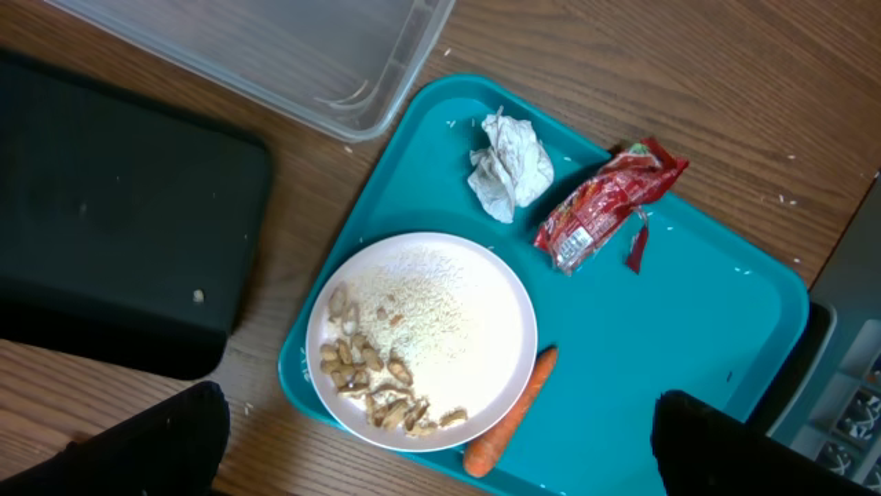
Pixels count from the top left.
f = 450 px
With respect to the red wrapper, does a leftward slide of the gripper in the camera image move it away from it or toward it?
away from it
Suppose two grippers wait at opposite side edges of the image. Which one, left or right, has the shorter reach to the red wrapper?
right
Seen from the camera, would moving leftward make the gripper's sideways miss of the white tissue worse?
yes
